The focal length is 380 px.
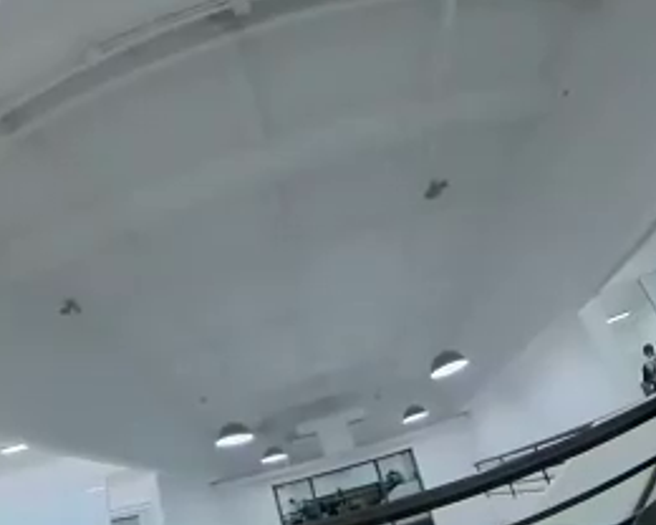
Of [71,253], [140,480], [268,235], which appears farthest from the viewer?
[140,480]

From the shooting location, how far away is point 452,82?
10.121ft

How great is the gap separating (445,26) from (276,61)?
4.035 ft

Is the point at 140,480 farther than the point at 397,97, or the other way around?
the point at 140,480

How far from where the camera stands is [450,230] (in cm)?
467.1

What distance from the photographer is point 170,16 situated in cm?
184.7

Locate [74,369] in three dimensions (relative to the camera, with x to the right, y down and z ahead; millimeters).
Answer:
(-2831, 1127, 3545)

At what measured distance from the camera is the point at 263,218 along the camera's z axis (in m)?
3.53

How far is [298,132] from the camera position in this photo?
301.3cm

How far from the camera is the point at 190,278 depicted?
3.77m

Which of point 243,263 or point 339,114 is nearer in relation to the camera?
point 339,114

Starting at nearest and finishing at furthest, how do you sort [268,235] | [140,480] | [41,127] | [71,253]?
[41,127]
[71,253]
[268,235]
[140,480]

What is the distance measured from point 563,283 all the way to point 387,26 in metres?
3.20

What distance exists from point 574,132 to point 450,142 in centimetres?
118.8

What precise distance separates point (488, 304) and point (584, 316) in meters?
1.46

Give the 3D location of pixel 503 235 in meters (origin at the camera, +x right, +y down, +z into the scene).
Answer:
(2.215, -0.379, 4.827)

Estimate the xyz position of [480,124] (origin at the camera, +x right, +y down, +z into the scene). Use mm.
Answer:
(1420, -1291, 3540)

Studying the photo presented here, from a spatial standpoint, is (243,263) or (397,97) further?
(243,263)

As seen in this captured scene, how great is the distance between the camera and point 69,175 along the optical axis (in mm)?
2428

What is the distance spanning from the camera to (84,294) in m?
3.30

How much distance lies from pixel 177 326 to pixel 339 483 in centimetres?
500.9

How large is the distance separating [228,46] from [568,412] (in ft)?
18.50

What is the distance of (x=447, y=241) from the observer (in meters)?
4.80
